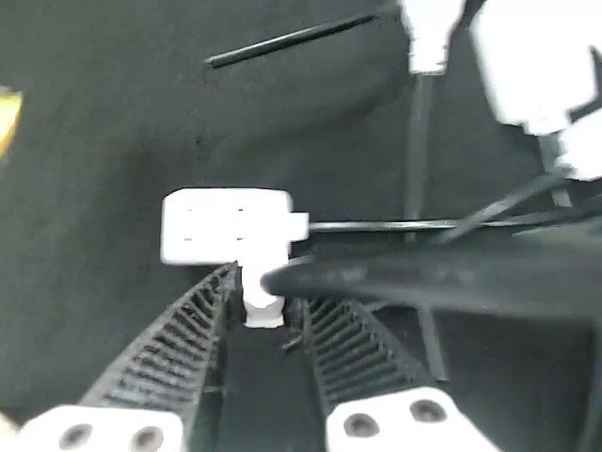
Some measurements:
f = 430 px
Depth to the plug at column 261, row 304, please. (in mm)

118

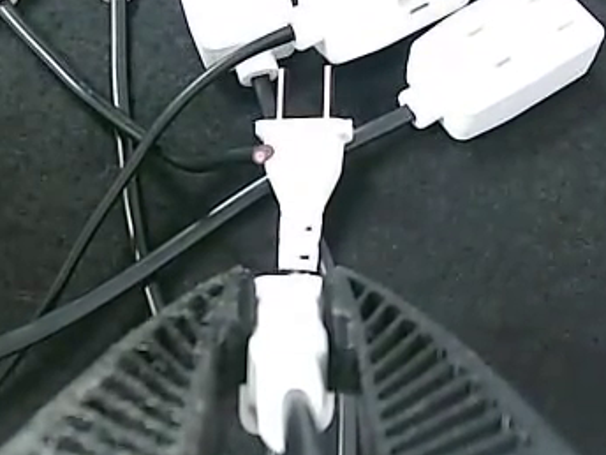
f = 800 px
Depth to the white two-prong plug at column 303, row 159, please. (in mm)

202

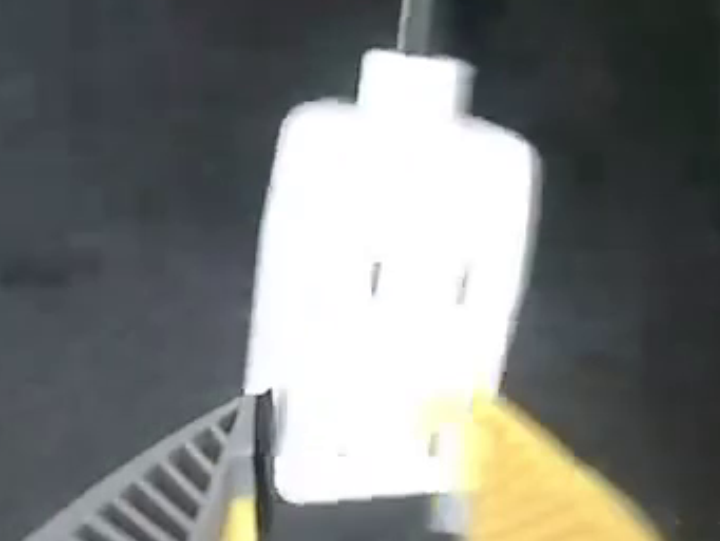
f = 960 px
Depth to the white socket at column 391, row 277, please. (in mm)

119

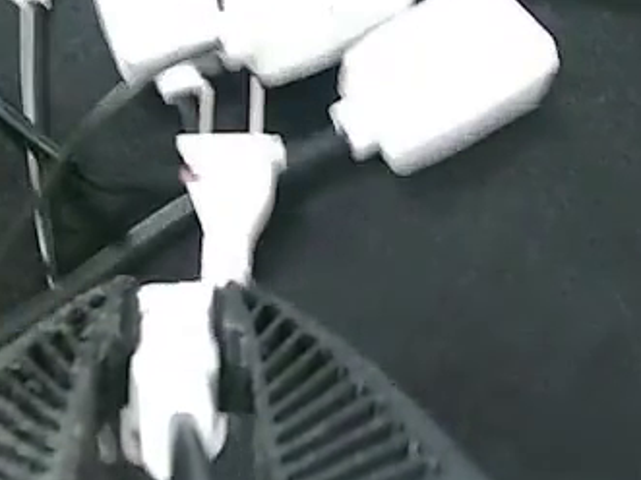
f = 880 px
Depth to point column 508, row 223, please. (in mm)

224

